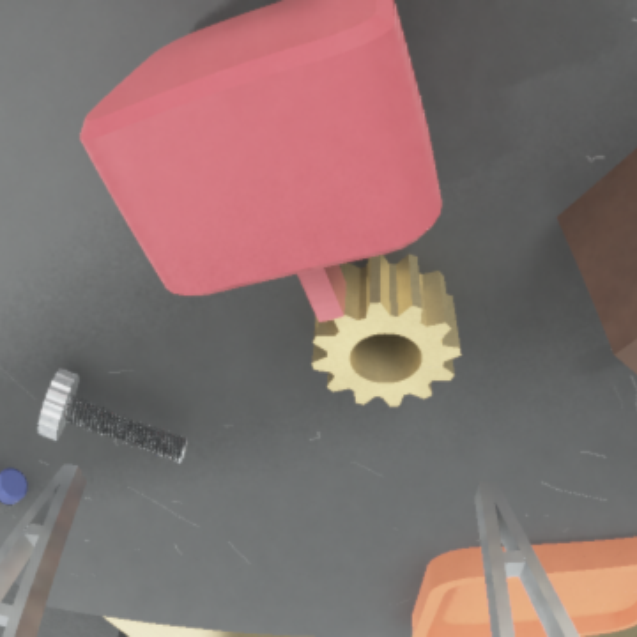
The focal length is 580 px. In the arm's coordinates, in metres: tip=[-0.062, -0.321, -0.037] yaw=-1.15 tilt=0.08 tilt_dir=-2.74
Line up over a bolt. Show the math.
Bolt: at (99, 420)
Where the gripper would land: (281, 396)
Gap right in the picture ≈ -0.049 m
Gap up in the picture ≈ 0.000 m
Picture right, in the arm's axes = (cos(yaw), sin(yaw)) = (cos(-1.15), sin(-1.15)) = (0.408, -0.913)
Picture up, in the arm's axes = (-sin(yaw), cos(yaw)) = (0.913, 0.408)
Move = gap right × picture right + gap up × picture up = -0.049 × (0.408, -0.913) + 0.000 × (0.913, 0.408) = (-0.020, 0.045) m
New position = tip + move = (-0.062, -0.321) + (-0.020, 0.045) = (-0.082, -0.276) m
Distance to move = √((-0.020)² + 0.045²) = 0.049 m
Already lined up (within 0.02 m)? 0.049 ≥ 0.02, so no
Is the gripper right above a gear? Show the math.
Gear: at (388, 353)
Where the gripper would land: (281, 396)
Gap right in the picture ≈ 0.027 m
Gap up in the picture ≈ 0.024 m
Picture right, in the arm's axes = (cos(yaw), sin(yaw)) = (cos(-1.15), sin(-1.15)) = (0.408, -0.913)
Picture up, in the arm's axes = (-sin(yaw), cos(yaw)) = (0.913, 0.408)
Move = gap right × picture right + gap up × picture up = 0.027 × (0.408, -0.913) + 0.024 × (0.913, 0.408) = (0.033, -0.015) m
New position = tip + move = (-0.062, -0.321) + (0.033, -0.015) = (-0.029, -0.336) m
Distance to move = √(0.033² + (-0.015)²) = 0.036 m
Lined up (within 0.02 m)? 0.036 ≥ 0.02, so no
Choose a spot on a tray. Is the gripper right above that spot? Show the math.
Tray: at (579, 595)
Where the gripper would land: (281, 396)
Gap right in the picture ≈ 0.127 m
Gap up in the picture ≈ -0.154 m
Picture right, in the arm's axes = (cos(yaw), sin(yaw)) = (cos(-1.15), sin(-1.15)) = (0.408, -0.913)
Picture up, in the arm's axes = (-sin(yaw), cos(yaw)) = (0.913, 0.408)
Move = gap right × picture right + gap up × picture up = 0.127 × (0.408, -0.913) + (-0.154) × (0.913, 0.408) = (-0.089, -0.179) m
New position = tip + move = (-0.062, -0.321) + (-0.089, -0.179) = (-0.151, -0.500) m
Distance to move = √((-0.089)² + (-0.179)²) = 0.200 m
Lined up (within 0.02 m)? 0.200 ≥ 0.02, so no
